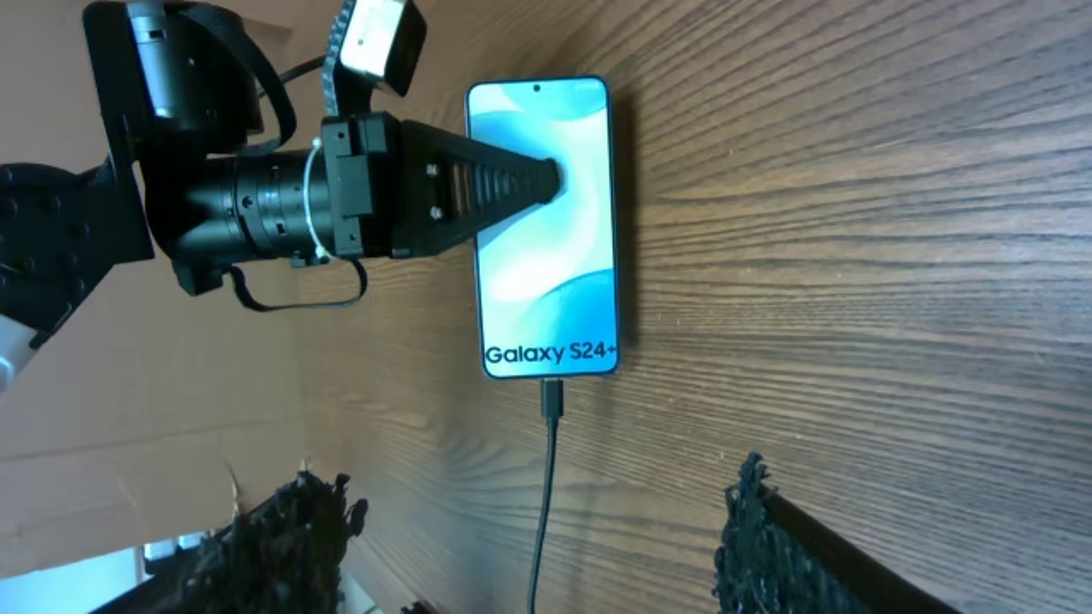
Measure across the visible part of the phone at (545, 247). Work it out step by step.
Actual size ≈ 15.6 cm
Edge pixels: (537, 80), (552, 375)
Apparent size = √((552 - 537)² + (375 - 80)²) = 295 px
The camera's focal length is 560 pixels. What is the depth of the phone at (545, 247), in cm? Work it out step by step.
Depth = focal length · actual size / apparent size = 560 · 15.6 / 295 = 29.6 cm
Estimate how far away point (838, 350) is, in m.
0.229
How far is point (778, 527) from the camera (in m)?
0.076
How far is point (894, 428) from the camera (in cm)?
21.4
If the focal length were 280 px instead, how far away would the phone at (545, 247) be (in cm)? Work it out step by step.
Depth = focal length · actual size / apparent size = 280 · 15.6 / 295 = 14.8 cm
